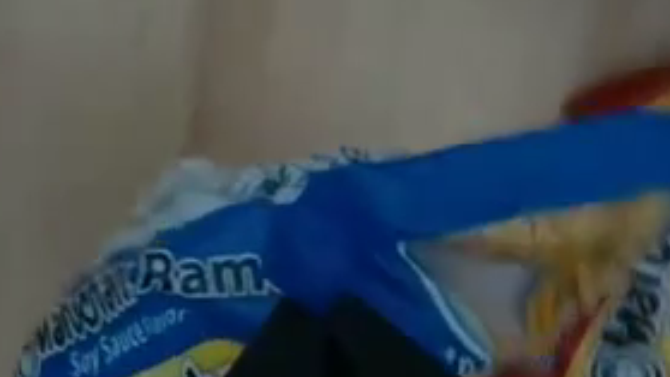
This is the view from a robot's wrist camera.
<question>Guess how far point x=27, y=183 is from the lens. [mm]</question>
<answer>229 millimeters</answer>
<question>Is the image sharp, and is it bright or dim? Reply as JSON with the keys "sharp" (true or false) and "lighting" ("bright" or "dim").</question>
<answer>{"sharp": false, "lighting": "dim"}</answer>
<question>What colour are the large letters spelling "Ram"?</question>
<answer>White</answer>
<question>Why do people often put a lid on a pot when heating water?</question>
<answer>A lid keeps the heat in, so the water boils faster.</answer>
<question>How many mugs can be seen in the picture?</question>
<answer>None</answer>
